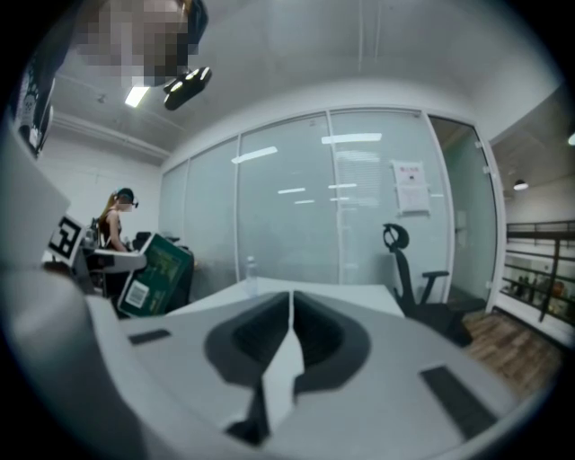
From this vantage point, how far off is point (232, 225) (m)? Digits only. 1.456
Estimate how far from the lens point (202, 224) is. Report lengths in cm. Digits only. 161.6
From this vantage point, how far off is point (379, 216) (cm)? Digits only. 100.6
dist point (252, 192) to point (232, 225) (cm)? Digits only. 44.7
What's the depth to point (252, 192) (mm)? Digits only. 1380
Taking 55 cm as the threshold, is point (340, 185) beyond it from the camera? Yes
